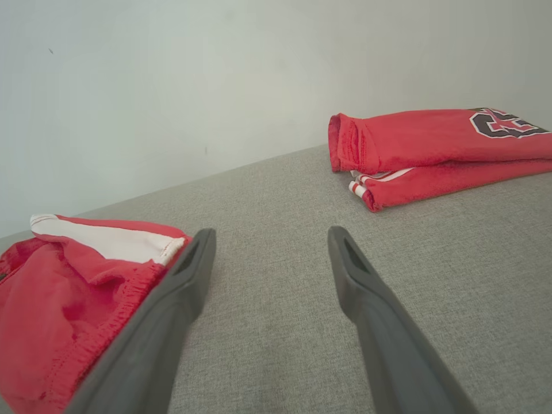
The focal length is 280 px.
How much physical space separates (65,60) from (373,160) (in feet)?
1.87

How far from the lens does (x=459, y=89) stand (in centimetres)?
57.1

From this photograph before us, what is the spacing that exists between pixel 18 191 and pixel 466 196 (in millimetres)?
821

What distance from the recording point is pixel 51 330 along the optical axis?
0.589 feet

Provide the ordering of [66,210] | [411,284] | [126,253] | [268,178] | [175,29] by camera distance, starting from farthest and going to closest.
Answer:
[66,210] → [175,29] → [268,178] → [126,253] → [411,284]

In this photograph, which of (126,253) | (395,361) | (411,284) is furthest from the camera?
(126,253)

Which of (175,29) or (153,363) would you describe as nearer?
(153,363)

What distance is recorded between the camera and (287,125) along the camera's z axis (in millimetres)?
590

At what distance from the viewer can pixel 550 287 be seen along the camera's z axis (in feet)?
0.52

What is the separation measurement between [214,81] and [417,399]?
1.913 feet

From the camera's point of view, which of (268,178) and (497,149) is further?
(268,178)

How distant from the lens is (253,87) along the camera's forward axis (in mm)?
555

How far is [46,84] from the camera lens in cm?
53.0

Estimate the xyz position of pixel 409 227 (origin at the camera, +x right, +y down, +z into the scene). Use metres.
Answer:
(0.108, 0.016, 0.224)

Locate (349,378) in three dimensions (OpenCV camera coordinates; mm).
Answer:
(40, 93, 145)

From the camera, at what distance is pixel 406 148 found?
0.910 ft

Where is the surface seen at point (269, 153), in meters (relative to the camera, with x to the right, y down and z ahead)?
(-0.014, -0.115, 0.614)

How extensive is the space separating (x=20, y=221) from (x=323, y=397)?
31.63 inches

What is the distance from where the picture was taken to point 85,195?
63.2 cm

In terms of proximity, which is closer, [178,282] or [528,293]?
[178,282]

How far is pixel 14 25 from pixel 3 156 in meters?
0.26

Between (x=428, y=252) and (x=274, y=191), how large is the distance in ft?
0.59

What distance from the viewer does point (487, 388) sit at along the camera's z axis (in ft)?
0.41
